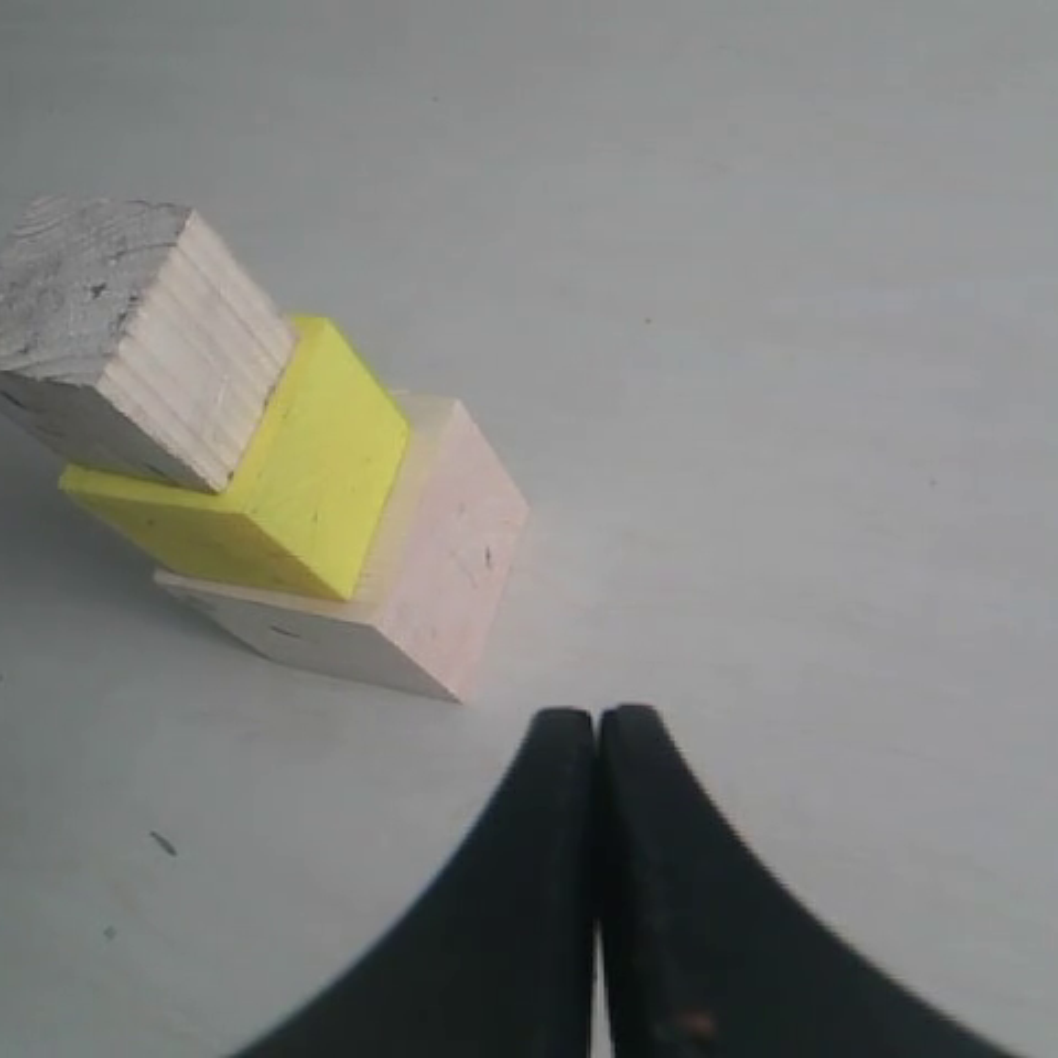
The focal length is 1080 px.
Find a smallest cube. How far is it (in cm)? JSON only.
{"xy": [413, 629], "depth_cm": 34.1}
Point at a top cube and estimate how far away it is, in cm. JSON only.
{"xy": [113, 329], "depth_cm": 23.6}
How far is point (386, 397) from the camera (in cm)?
32.5
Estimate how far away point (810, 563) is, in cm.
37.9
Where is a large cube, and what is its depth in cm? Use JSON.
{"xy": [294, 519], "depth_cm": 29.0}
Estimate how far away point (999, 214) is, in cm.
42.7
